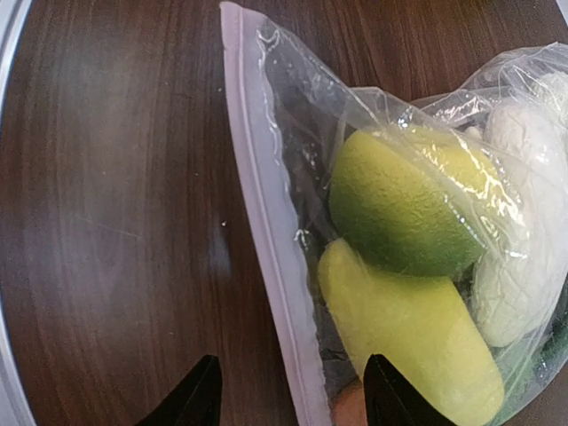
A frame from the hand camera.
Q: Distance from camera to the surface at 412,403: does it exceed 4 centimetres? (yes/no)
A: Yes
Q: Could you tell me how far apart the surface at 518,268 and the surface at 198,74 really are?
A: Looks like 20.2 centimetres.
Q: What depth would a depth sensor at the camera report for the surface at 518,268?
A: Somewhere near 11.7 centimetres.
Q: What depth does the camera see the surface at 69,174 at?
A: Close to 13.8 centimetres.
Q: Find out if the surface at 198,74 is farther than 8.1 centimetres from the camera
(yes/no)
A: Yes
Q: distance camera the surface at 116,253
A: Close to 14.4 centimetres.
